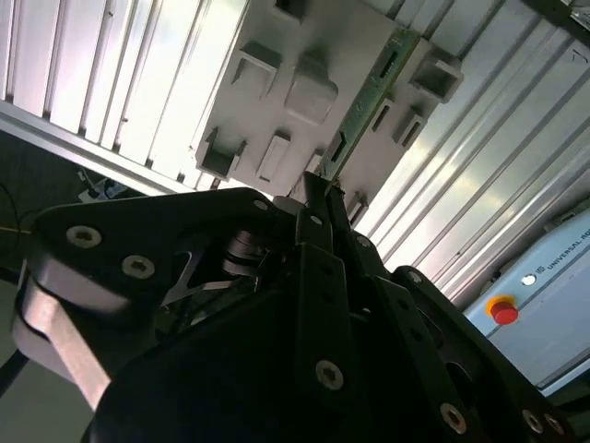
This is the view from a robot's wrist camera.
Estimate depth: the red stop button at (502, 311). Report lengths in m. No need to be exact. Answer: Approximately 0.45 m.
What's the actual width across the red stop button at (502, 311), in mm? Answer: It's about 29 mm across.
